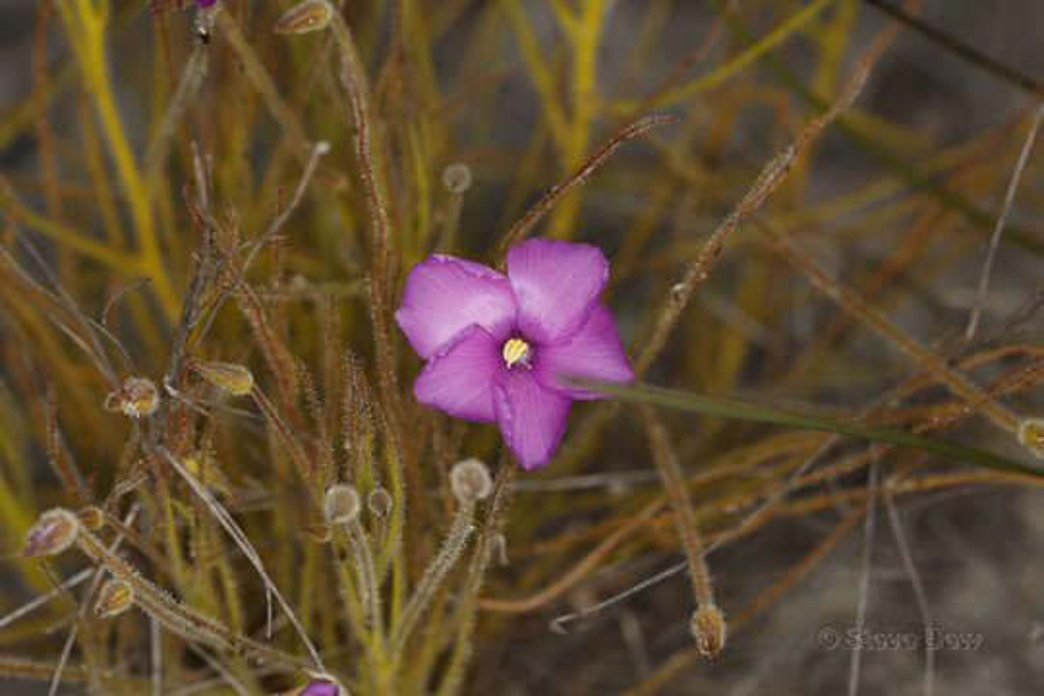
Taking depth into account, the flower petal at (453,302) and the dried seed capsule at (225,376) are 3.7 cm apart.
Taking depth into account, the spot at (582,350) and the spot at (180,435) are 6.5 cm apart.
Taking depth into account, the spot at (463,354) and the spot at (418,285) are 1.3 cm apart.
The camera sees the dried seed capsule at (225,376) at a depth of 21.3 cm.
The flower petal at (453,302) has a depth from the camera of 22.7 cm.
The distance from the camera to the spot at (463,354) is 22.6 cm.
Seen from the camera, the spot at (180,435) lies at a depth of 23.3 cm.
